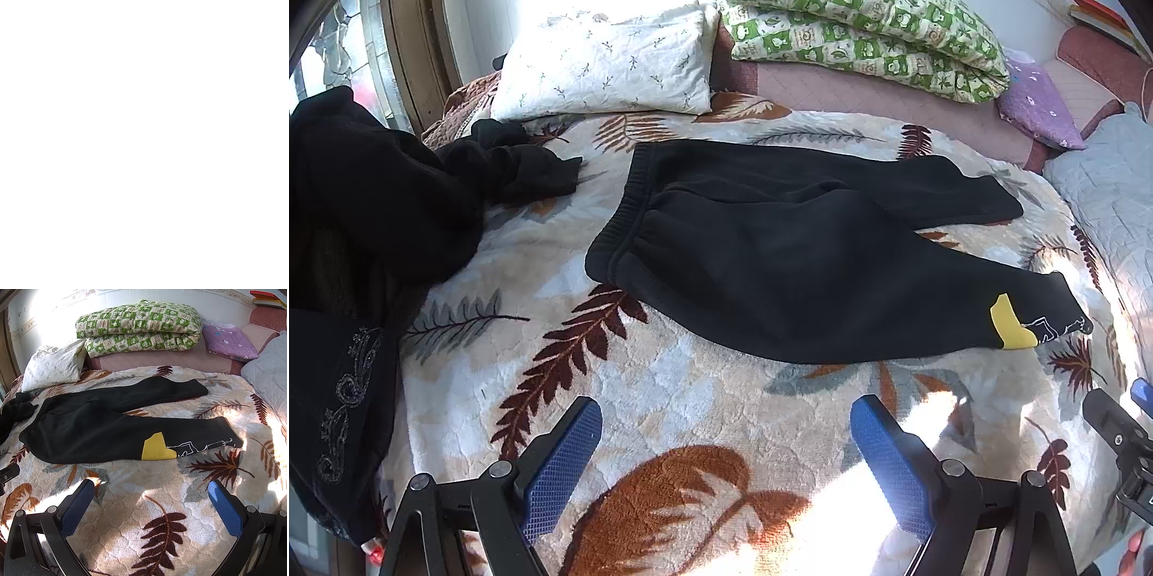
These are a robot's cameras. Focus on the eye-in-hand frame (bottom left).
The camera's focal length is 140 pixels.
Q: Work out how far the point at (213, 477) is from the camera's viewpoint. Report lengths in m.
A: Depth: 0.19 meters.
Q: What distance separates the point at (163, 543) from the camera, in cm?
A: The point at (163, 543) sits about 13 centimeters away.
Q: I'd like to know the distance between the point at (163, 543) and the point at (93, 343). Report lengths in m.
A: Estimated: 0.67 meters.
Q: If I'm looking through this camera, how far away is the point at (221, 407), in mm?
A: Around 324 millimeters.
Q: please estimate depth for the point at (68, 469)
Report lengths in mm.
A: 227 millimeters or so.
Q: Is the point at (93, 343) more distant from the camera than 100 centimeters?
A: No.
